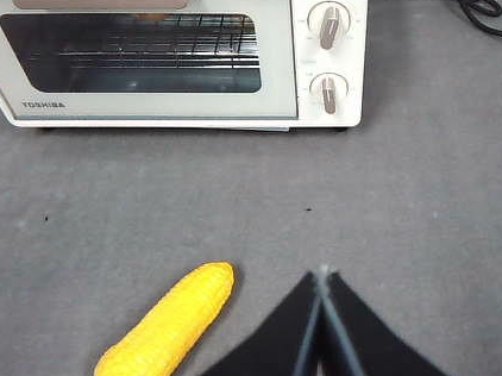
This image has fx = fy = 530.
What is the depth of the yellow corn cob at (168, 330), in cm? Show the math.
Actual span ≈ 4.3 cm
Opposite edges: (149, 310), (188, 351)
Span in the image = √((188 - 149)² + (351 - 310)²) = 57 px
Distance = focal length · actual span / span in the image = 530 · 4.3 / 57 = 40.0 cm
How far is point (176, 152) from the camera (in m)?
0.567
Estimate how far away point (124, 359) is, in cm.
37.8
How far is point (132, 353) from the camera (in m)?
0.380
